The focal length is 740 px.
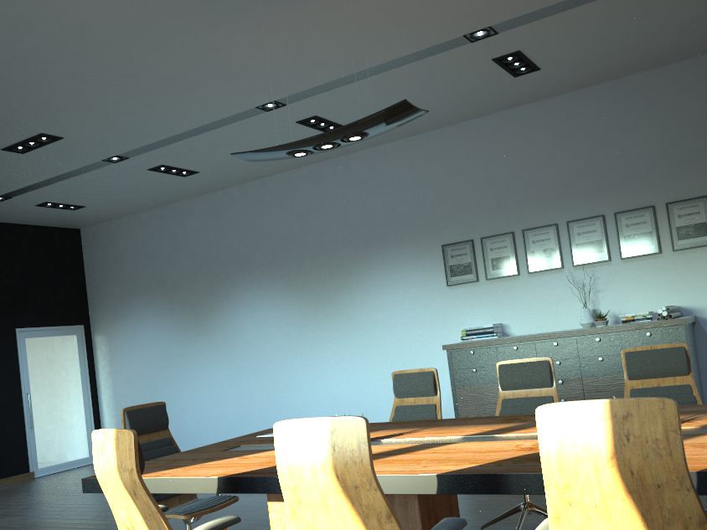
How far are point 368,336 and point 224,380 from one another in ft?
7.93

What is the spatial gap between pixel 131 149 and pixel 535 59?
421cm

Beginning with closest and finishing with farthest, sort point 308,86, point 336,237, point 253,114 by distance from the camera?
point 308,86, point 253,114, point 336,237

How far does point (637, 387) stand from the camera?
15.7 ft

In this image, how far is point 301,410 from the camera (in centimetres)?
959

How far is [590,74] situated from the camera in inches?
296

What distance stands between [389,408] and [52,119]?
4.94 meters

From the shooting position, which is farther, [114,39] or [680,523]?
[114,39]

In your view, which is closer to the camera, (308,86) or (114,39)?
(114,39)

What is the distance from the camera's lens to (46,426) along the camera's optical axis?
420 inches

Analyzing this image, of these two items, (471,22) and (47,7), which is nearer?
(47,7)

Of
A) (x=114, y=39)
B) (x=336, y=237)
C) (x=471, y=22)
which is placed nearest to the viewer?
(x=114, y=39)

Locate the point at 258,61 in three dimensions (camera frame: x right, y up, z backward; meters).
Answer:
(-0.77, 1.64, -6.07)

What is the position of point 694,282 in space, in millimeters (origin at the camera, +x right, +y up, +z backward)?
(3311, -176, -7341)

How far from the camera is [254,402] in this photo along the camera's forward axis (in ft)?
32.7

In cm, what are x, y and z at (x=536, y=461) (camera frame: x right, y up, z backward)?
(75, -81, -302)

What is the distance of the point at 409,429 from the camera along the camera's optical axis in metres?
4.53

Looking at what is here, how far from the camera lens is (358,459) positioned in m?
2.50

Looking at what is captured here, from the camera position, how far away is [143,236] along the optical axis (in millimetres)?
11099

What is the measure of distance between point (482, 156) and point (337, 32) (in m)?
3.21

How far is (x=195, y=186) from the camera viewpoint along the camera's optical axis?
32.7ft

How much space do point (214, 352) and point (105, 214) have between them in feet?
8.87

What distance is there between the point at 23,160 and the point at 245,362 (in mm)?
3880
